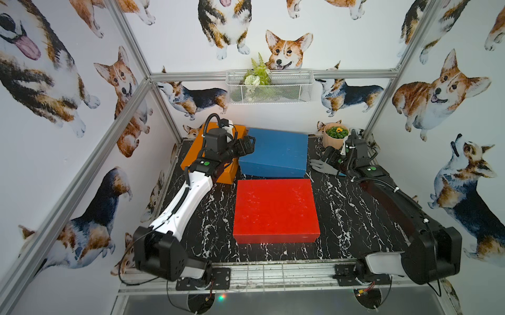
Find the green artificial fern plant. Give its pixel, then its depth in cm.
(259, 75), 84.0 cm
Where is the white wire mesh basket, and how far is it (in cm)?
(244, 86), 85.4 cm
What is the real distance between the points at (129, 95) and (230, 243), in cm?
75.4
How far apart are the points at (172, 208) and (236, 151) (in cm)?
29.4
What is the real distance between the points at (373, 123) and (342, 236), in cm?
69.8
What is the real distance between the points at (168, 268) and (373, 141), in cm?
122.7
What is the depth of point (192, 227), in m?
0.892
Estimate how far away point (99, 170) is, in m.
0.613
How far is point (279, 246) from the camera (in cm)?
83.0
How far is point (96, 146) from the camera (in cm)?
64.0
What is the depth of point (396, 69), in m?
0.934
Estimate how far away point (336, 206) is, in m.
0.947
